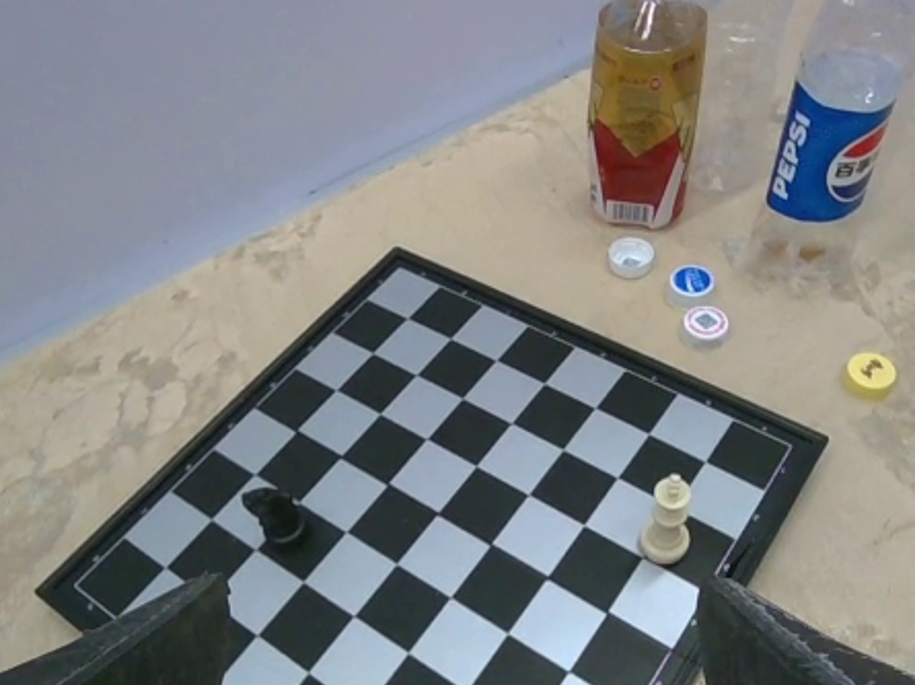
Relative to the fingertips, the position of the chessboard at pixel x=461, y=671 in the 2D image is lower.
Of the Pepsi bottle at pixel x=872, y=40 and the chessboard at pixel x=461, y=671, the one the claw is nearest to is the chessboard.
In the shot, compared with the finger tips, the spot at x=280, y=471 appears higher.
